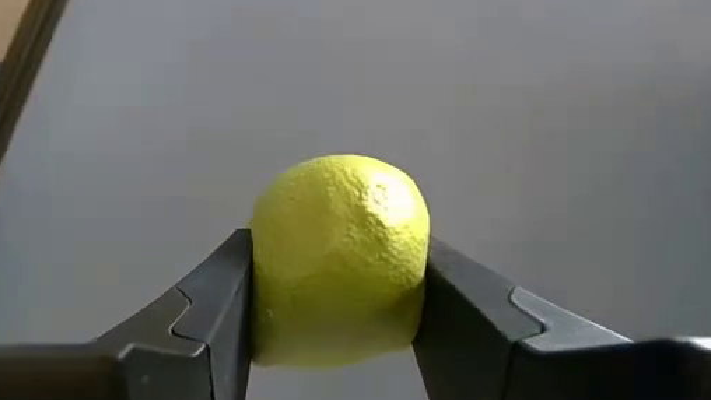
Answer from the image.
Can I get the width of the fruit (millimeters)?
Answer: approx. 32 mm
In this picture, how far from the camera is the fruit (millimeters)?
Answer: approx. 81 mm
